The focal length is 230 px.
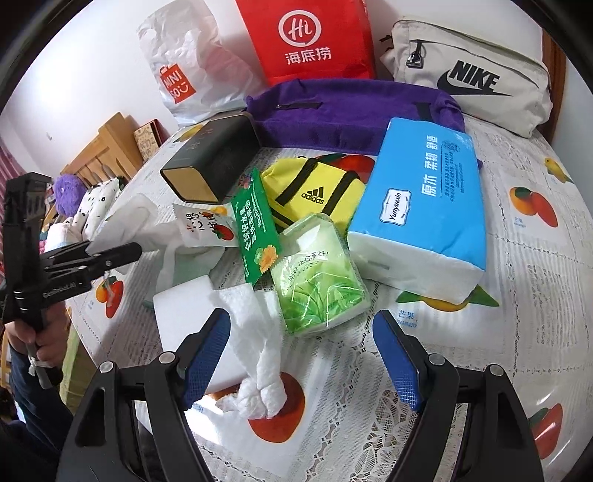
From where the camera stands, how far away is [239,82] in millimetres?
383

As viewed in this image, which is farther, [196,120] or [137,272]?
[196,120]

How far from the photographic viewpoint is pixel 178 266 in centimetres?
20.3

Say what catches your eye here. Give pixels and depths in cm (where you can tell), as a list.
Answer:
- foam net (126,219)
- white block (185,312): 14.2 cm
- blue tissue pack (419,208): 12.1 cm
- twisted white paper towel (259,375): 12.1 cm
- green wipes pack (319,274): 14.1 cm
- green packet (256,226): 18.9 cm

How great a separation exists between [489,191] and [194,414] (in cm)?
35.2

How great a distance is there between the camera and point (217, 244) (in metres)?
0.188

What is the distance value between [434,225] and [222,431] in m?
0.199

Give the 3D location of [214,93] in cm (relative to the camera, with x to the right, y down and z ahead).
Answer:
(-18.6, -34.1, 37.9)

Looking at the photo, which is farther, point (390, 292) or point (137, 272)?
point (137, 272)

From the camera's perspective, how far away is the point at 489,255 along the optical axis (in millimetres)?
147

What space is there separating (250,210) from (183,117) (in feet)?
1.522

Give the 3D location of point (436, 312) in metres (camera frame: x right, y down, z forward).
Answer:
(0.097, 0.043, 0.139)

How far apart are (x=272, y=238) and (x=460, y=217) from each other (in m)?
0.126

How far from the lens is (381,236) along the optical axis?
0.120 metres

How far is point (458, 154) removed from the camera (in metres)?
0.137

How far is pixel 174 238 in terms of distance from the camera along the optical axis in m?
0.192

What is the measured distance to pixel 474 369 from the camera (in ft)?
0.353

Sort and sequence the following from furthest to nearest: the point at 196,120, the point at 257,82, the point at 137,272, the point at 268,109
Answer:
the point at 196,120, the point at 257,82, the point at 268,109, the point at 137,272
